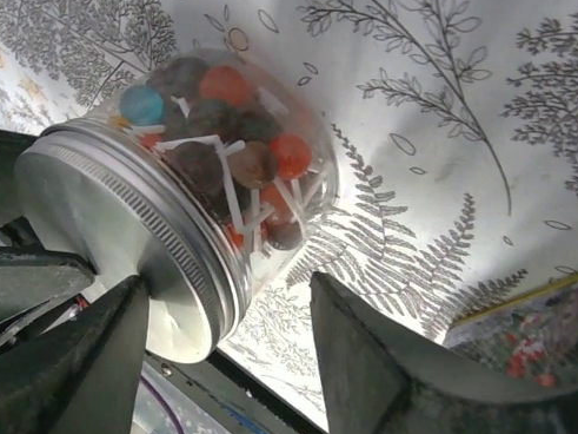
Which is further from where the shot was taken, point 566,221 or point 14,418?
point 566,221

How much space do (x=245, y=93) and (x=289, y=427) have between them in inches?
11.42

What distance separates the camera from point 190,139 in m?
0.136

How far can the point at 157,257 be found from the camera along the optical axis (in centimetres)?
12.8

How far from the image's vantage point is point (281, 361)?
298mm

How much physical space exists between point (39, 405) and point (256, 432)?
15.35 inches

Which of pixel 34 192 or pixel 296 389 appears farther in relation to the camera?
pixel 296 389

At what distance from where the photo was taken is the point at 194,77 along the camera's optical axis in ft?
0.497

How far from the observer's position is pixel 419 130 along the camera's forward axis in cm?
14.1

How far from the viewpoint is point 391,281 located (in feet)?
0.627

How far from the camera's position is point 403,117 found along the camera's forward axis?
142mm

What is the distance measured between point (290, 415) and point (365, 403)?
1.010 ft

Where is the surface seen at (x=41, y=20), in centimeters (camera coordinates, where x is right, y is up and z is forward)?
(-10.8, 8.6, 21.1)

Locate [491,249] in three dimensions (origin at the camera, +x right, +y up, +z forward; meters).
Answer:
(0.058, -0.009, 0.155)

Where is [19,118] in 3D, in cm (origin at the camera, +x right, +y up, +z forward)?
(-16.7, 6.1, 29.7)

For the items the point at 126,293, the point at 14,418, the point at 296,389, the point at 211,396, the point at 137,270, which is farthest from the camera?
the point at 211,396

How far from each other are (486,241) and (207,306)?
83 mm

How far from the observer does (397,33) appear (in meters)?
0.127

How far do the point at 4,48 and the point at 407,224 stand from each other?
0.222 metres

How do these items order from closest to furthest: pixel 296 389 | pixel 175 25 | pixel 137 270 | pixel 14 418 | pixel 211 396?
pixel 14 418 < pixel 137 270 < pixel 175 25 < pixel 296 389 < pixel 211 396

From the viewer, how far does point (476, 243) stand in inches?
6.16

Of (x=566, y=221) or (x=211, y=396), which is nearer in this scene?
(x=566, y=221)
